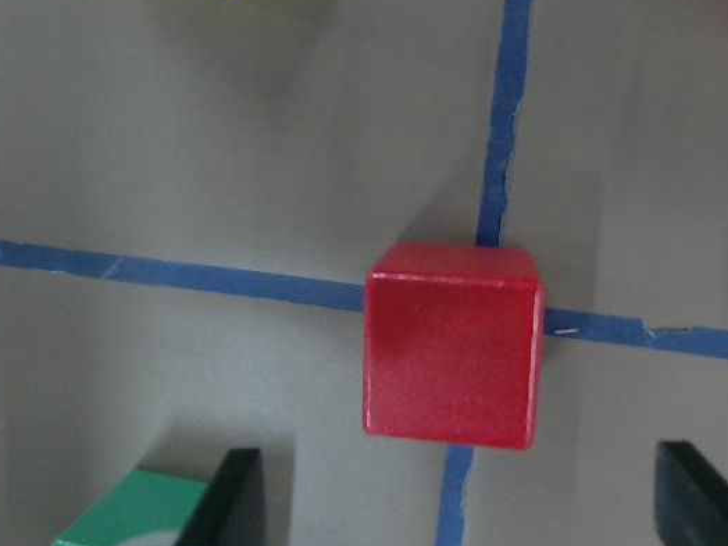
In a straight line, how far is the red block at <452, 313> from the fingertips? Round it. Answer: The distance separating the red block at <452, 313> from the fingertips is 4 centimeters.
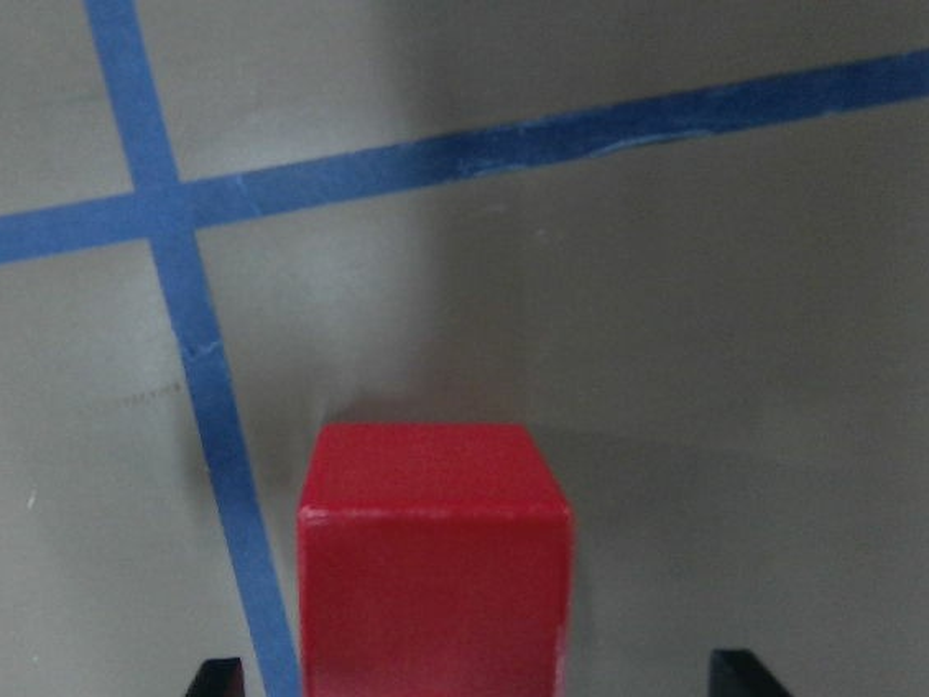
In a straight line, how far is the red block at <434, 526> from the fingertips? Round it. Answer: The distance separating the red block at <434, 526> from the fingertips is 4 centimeters.
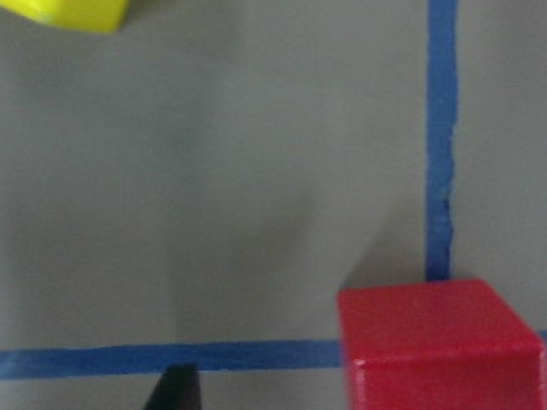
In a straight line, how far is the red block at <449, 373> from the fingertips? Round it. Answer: The distance separating the red block at <449, 373> from the fingertips is 2 centimeters.
